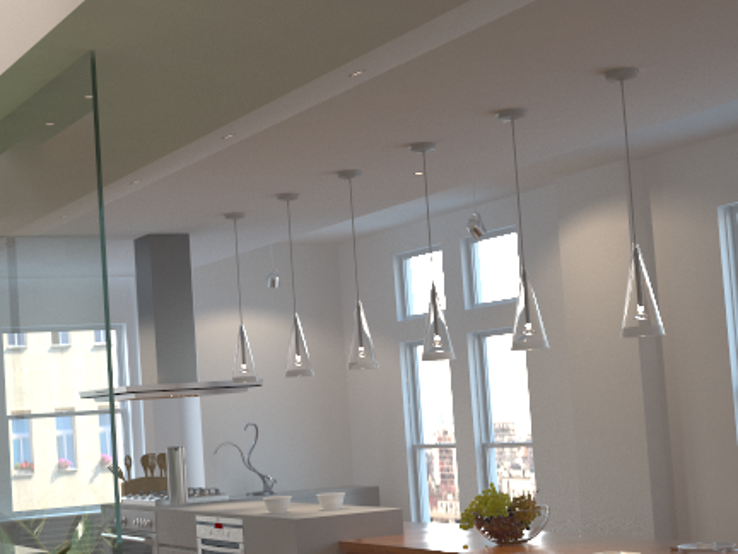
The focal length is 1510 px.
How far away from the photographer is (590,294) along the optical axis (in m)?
9.34

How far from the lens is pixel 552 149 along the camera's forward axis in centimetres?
738

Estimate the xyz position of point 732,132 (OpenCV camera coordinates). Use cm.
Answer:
(197, -78, 837)

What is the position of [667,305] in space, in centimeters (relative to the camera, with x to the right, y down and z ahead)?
(173, 16, 891)

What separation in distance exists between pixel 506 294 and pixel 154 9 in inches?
286

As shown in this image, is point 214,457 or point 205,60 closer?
point 205,60

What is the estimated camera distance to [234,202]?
839 centimetres

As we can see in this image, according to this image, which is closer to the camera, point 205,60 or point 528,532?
point 205,60

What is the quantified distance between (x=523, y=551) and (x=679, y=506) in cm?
275

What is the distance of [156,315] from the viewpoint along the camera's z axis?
9434mm

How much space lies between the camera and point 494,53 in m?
5.27

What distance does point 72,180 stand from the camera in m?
3.89

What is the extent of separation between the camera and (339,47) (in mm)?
3916

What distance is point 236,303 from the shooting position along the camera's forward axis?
39.4 feet

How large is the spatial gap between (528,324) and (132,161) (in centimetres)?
181

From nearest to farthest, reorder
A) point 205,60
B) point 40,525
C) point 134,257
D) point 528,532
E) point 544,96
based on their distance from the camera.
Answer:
point 205,60 < point 40,525 < point 544,96 < point 528,532 < point 134,257

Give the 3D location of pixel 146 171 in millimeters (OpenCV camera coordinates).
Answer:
(-887, -417, 5986)

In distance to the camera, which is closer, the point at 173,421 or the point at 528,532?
the point at 528,532

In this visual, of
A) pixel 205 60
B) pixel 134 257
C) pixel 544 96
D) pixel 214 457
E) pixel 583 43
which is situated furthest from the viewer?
pixel 214 457

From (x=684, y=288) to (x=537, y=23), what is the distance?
4186 millimetres

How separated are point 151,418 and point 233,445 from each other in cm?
73

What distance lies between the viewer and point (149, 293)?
9.49 m

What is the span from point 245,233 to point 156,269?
68 cm
